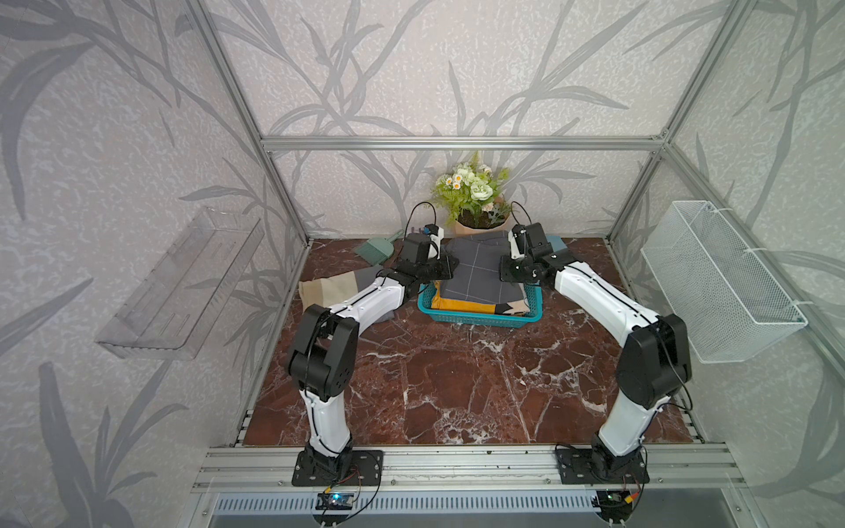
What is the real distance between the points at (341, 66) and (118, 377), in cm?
81.1
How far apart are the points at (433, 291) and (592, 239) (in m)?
0.68
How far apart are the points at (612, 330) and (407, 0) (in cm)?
81.3
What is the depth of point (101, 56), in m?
0.54
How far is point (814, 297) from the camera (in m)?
0.60
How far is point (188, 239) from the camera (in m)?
0.72
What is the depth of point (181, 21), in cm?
70.1
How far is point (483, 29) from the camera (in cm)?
76.7
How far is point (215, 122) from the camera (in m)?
0.81
